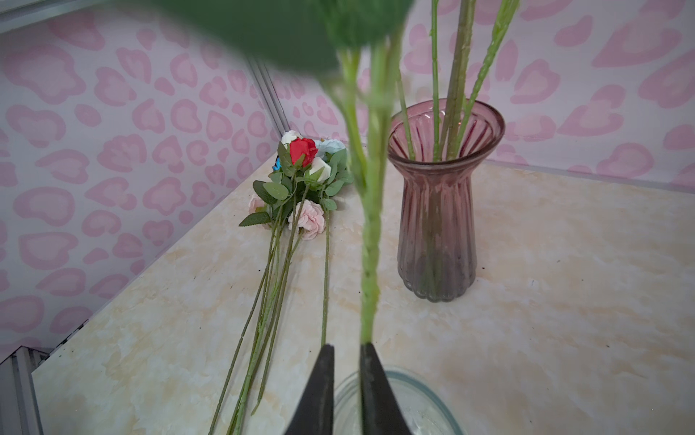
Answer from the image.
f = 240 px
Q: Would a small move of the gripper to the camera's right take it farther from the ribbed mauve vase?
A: No.
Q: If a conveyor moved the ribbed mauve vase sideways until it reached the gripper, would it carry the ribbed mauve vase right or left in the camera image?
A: Left.
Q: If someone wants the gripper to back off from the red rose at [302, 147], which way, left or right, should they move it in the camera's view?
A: Right.
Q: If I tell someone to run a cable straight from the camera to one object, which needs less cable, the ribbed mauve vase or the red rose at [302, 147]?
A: The ribbed mauve vase.
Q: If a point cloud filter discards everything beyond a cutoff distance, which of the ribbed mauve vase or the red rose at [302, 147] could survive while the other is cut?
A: The ribbed mauve vase.
